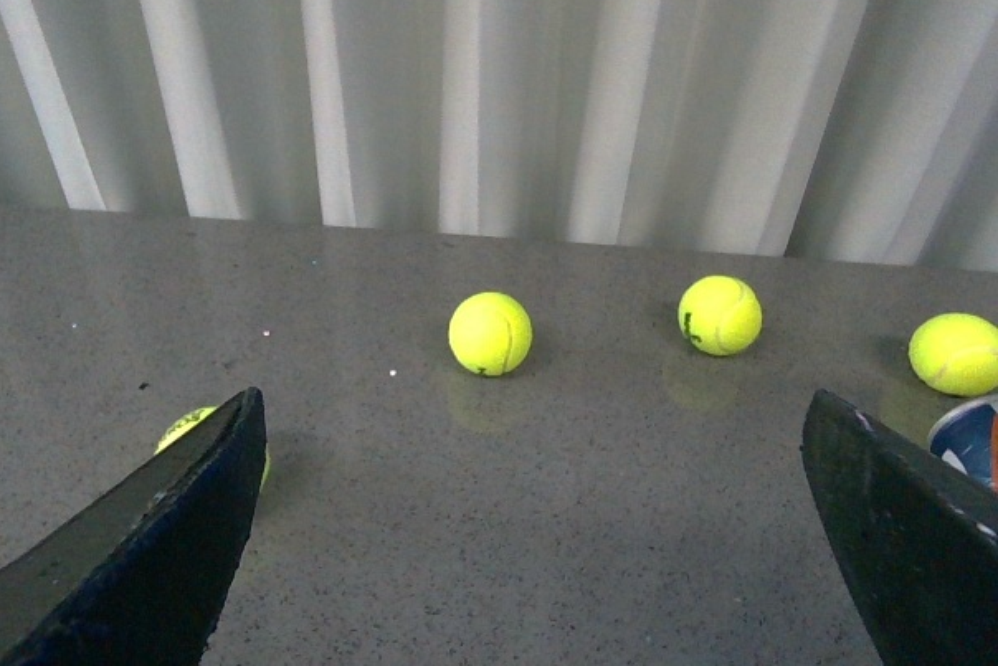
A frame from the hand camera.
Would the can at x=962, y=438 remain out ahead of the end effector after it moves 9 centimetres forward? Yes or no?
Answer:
yes
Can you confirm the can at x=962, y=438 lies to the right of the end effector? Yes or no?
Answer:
yes
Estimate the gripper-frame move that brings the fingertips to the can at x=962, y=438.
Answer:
right 28.7 centimetres; down 20.9 centimetres; forward 21.3 centimetres
